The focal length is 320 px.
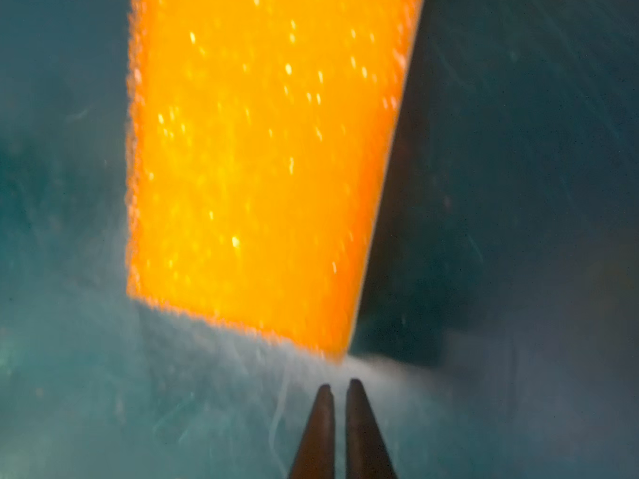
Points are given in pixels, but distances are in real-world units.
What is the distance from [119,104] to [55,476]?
6.99 inches

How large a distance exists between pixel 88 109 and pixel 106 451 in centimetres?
14.2

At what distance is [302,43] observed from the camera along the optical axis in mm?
75

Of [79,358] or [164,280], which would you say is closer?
[164,280]

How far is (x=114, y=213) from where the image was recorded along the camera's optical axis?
0.394ft

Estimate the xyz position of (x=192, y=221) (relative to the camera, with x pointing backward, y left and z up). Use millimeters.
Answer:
(-90, 35, 5)

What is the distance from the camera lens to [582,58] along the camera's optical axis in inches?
2.88

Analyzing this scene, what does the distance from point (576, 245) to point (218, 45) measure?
0.108m

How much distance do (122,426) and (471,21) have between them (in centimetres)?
19.5

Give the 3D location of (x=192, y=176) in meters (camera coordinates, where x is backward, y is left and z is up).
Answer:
(-0.087, 0.034, 0.016)

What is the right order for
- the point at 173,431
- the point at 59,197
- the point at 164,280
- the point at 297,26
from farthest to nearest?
the point at 173,431 → the point at 59,197 → the point at 164,280 → the point at 297,26

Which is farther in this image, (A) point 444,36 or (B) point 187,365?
(B) point 187,365

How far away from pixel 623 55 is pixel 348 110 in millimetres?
68

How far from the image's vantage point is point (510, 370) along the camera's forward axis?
10.1 cm

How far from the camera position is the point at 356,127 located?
0.078m

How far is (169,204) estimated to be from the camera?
0.298 feet

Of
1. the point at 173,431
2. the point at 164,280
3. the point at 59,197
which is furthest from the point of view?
the point at 173,431

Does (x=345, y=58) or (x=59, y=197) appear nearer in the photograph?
(x=345, y=58)

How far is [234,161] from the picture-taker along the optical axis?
0.276ft

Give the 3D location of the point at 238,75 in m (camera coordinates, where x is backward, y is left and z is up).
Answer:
(-0.079, 0.020, 0.039)

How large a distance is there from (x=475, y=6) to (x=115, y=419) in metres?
0.197

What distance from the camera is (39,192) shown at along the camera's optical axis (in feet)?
0.412

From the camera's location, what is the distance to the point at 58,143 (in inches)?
4.63
